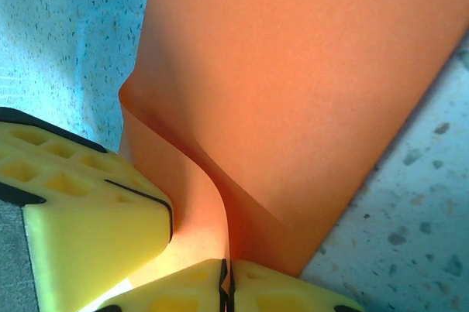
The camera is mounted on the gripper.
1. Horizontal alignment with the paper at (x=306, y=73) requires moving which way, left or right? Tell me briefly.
Right for the paper at (x=306, y=73).
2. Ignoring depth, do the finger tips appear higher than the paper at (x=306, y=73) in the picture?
No.
